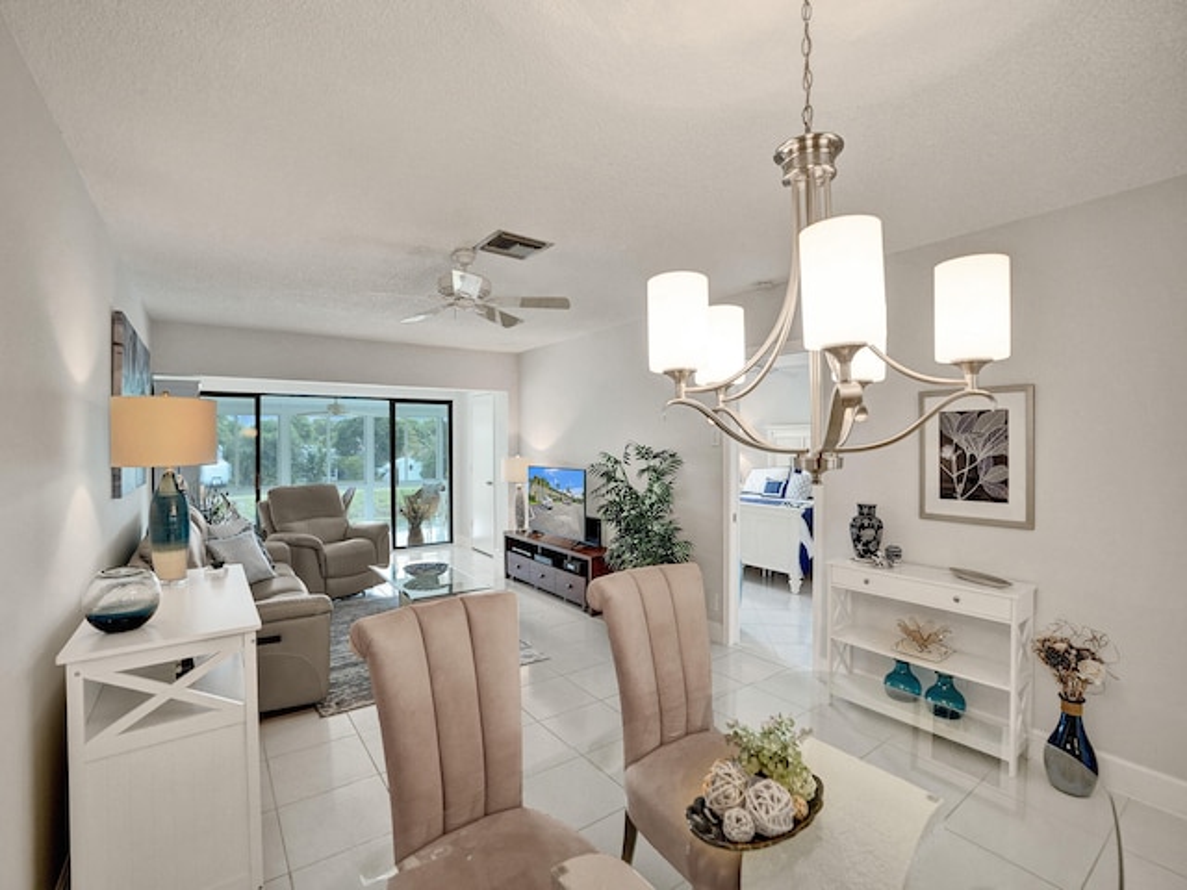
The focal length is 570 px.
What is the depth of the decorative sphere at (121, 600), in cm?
182.2
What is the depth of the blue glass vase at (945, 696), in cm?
282.4
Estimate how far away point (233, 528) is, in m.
4.027
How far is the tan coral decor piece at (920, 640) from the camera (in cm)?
288.3
